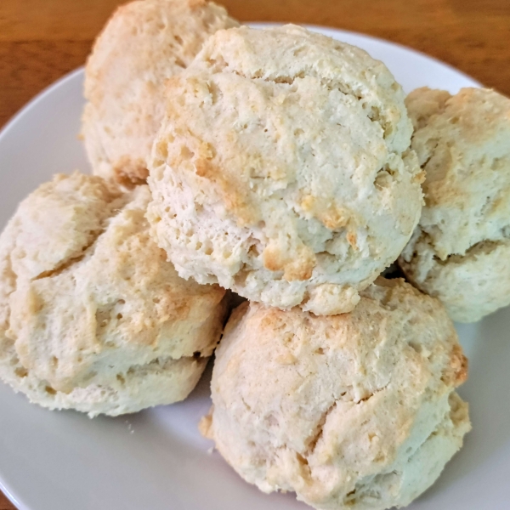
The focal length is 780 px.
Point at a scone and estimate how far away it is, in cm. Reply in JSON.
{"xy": [286, 168], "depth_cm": 18.3}
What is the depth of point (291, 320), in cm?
20.9
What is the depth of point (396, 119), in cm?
19.6
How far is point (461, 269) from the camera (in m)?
0.218
